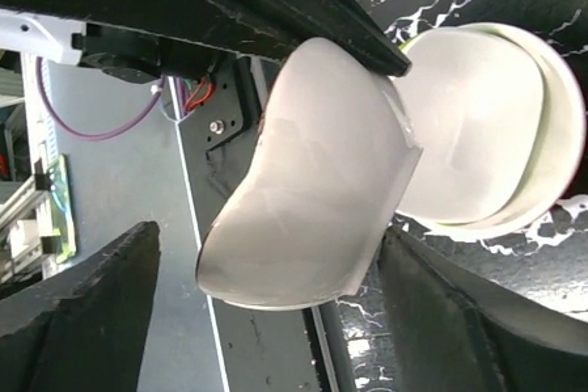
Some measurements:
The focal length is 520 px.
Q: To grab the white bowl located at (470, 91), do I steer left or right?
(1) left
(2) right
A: 2
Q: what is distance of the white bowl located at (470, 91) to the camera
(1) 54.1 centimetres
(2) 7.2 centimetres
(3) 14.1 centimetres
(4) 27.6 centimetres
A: 4
